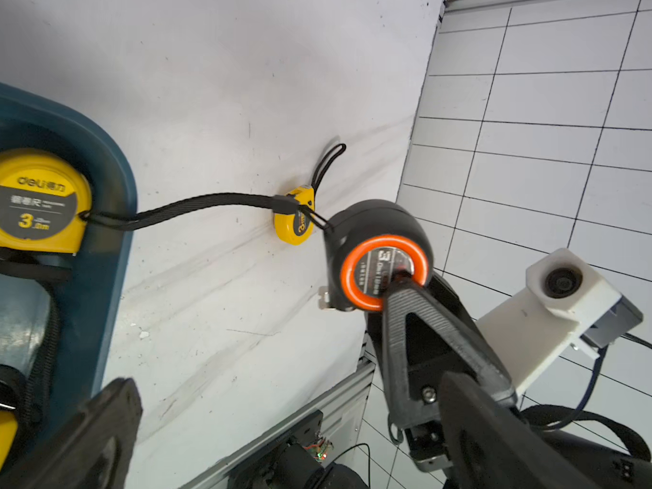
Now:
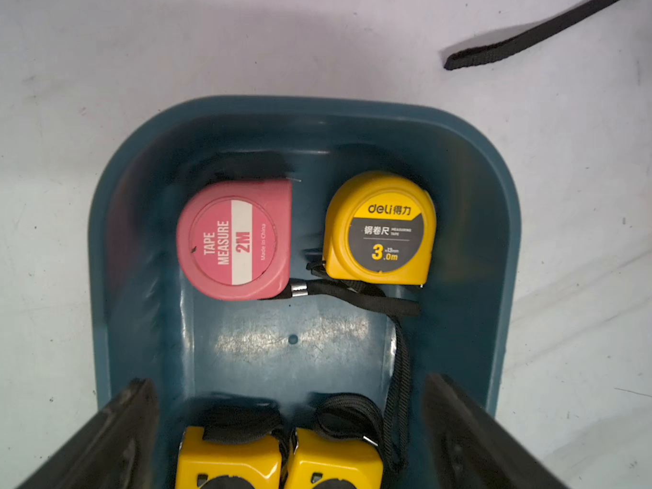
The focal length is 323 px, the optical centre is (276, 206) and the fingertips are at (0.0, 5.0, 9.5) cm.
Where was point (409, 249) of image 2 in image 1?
[61, 221]
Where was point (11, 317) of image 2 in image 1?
out of view
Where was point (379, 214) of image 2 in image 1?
[29, 187]
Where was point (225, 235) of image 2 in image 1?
out of view
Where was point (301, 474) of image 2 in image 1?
out of view
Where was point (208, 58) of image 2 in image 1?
out of view
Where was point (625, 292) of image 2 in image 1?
[236, 265]
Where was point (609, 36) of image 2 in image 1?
[235, 102]
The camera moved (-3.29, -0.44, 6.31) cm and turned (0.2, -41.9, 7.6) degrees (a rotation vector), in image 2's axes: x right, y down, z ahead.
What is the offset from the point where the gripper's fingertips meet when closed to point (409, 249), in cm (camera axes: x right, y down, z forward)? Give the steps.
In image 1: (61, 221)
Lens distortion: small
Without the rotation = (61, 221) rotated by (-0.2, 41.9, -7.6) degrees = (325, 229)
Disparity in x = 325 − 409 = -84 px
Pixels from centre = 325 − 276 = 49 px
Depth = (focal length × move right − pixels from centre × move ahead) / disparity = (323 × (-3.29) − 49 × 6.31) / (-84) = (-1062.67 − 309.19) / (-84) = -1371.86 / (-84) = 16.3 cm
Right of the camera ≈ 6.7 cm
Down from the camera ≈ 2.0 cm
Offset = (right, down, depth) − fingertips = (6.7, 2.0, 16.3) − (0.0, 5.0, 9.5) = (6.7, -3.0, 6.8) cm
Between the fingers? no
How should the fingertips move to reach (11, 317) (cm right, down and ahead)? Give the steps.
In image 1: out of view, so can't triangulate
Depth ≈ 17.4 cm
Right of the camera ≈ -14.4 cm
Down from the camera ≈ 5.7 cm
Offset = (right, down, depth) − fingertips = (-14.4, 5.7, 17.4) − (0.0, 5.0, 9.5) = (-14.4, 0.7, 7.9) cm
Between the fingers? no
